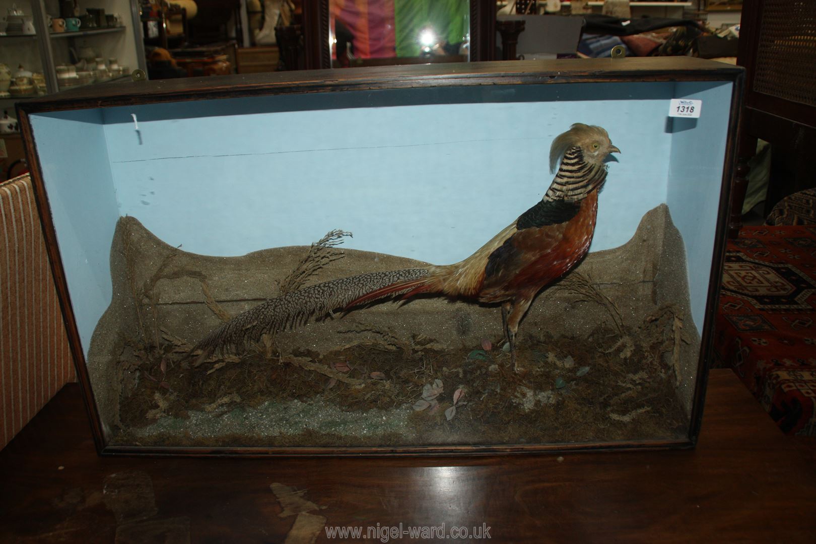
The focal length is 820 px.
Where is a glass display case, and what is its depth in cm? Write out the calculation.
Position in the image: (416, 267)
Edge pixels: (54, 263), (720, 248)
Size in pixels = √((720 - 54)² + (263 - 248)²) = 666 px
Real size ≈ 107.6 cm
Distance from the camera = focal length × real size / size in pixels = 820 × 107.6 / 666 = 132.5 cm
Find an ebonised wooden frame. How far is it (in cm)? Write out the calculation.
Position in the image: (384, 81)
Edge pixels: (42, 218), (732, 175)
Size in pixels = √((732 - 42)² + (218 - 175)²) = 691 px
Real size ≈ 93.0 cm
Distance from the camera = focal length × real size / size in pixels = 820 × 93.0 / 691 = 110.4 cm
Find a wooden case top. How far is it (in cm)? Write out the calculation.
Position in the image: (385, 81)
Edge pixels: (18, 106), (738, 67)
Size in pixels = √((738 - 18)² + (106 - 67)²) = 721 px
Real size ≈ 96.0 cm
Distance from the camera = focal length × real size / size in pixels = 820 × 96.0 / 721 = 109.2 cm
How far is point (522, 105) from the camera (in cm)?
128.0
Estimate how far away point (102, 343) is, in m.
1.29
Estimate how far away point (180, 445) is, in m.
1.28
